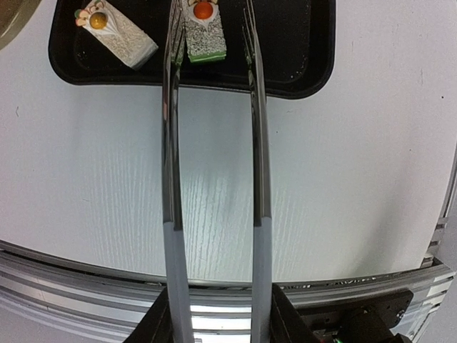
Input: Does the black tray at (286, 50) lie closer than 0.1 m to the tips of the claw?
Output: no
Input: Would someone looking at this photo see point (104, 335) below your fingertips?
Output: yes
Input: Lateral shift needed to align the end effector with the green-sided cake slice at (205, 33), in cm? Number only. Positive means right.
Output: -1
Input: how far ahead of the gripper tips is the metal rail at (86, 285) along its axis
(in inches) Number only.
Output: 3
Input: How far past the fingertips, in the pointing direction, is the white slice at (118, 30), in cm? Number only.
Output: 12
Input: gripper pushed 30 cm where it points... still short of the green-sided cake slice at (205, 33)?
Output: no
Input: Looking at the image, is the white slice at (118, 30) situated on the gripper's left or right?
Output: left
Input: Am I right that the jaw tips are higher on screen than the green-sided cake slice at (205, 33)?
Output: no
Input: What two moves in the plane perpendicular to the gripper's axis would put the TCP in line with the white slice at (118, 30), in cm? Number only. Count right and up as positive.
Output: [-7, 11]
